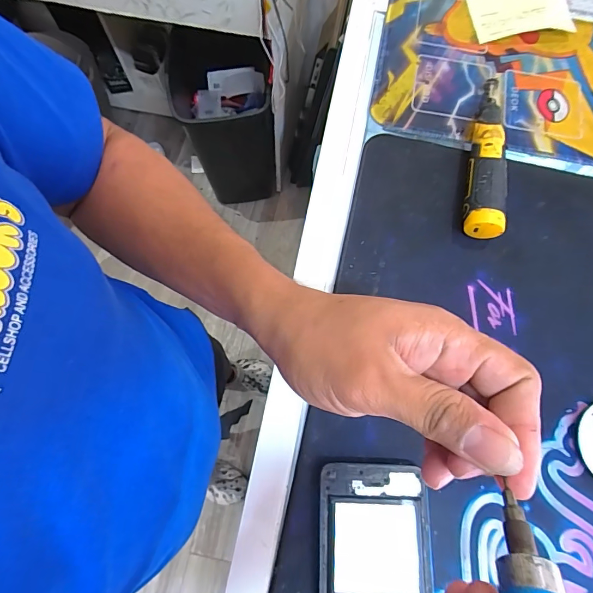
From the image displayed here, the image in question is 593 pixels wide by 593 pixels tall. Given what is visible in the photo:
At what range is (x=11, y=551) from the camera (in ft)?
0.50

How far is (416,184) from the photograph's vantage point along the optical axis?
1.149ft

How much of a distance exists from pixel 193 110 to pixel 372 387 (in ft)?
4.71

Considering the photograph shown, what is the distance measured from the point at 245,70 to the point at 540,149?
1211 mm

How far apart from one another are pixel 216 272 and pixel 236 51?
1500 mm

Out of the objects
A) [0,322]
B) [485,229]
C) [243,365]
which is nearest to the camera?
[0,322]

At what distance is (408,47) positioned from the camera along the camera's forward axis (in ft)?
1.32

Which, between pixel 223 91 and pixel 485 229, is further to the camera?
pixel 223 91

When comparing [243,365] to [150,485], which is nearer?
[150,485]

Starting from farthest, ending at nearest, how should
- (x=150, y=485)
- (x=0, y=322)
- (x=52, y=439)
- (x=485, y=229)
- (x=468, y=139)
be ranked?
(x=468, y=139)
(x=485, y=229)
(x=150, y=485)
(x=52, y=439)
(x=0, y=322)

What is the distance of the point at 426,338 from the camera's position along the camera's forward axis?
0.17 m

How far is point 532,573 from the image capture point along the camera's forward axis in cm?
11.4

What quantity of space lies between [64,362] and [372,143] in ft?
1.04

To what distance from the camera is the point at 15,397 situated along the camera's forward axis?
147 millimetres

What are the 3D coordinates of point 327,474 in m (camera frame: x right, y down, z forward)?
(0.022, 0.126, 0.269)

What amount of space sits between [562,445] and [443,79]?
0.35 meters

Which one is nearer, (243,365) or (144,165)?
(144,165)

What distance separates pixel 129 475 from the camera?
225 mm

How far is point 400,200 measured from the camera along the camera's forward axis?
345mm

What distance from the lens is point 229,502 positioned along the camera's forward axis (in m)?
1.18

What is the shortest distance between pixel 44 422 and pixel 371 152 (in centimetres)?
32.8

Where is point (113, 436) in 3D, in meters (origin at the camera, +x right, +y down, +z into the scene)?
(-0.099, 0.076, 0.206)

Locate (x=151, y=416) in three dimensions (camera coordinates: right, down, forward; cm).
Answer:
(-9.2, 7.6, 24.2)
